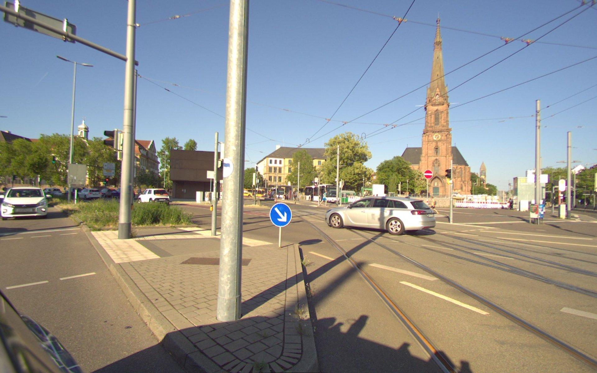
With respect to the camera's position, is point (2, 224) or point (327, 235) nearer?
point (327, 235)

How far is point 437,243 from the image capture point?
1029cm

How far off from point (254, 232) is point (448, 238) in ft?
23.8

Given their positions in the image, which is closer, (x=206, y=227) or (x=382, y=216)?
(x=382, y=216)

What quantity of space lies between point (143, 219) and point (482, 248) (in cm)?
1253

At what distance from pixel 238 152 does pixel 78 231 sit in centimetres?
1054

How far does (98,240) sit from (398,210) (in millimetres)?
10138

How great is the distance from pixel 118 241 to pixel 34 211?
8970 millimetres

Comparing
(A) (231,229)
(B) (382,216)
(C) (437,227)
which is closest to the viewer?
(C) (437,227)

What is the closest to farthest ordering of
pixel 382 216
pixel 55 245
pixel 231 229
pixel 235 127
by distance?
pixel 235 127, pixel 55 245, pixel 382 216, pixel 231 229

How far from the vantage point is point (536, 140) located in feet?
64.9

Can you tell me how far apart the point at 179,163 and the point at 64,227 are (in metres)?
38.0

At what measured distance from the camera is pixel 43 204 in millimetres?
14945

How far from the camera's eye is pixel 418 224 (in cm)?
1124

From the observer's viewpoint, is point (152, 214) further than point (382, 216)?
Yes

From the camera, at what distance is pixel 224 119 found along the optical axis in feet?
10.9

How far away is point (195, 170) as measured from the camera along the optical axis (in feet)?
161

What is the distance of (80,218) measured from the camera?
45.2 ft

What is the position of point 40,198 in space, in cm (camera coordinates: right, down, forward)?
(-1232, 63, 1510)

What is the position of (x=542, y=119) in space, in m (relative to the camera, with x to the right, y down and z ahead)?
(15.60, -4.00, 19.47)

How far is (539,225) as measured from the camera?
63.3 feet

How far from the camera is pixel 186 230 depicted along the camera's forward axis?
40.7 ft

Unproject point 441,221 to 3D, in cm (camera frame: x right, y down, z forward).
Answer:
(531, 124, 1111)
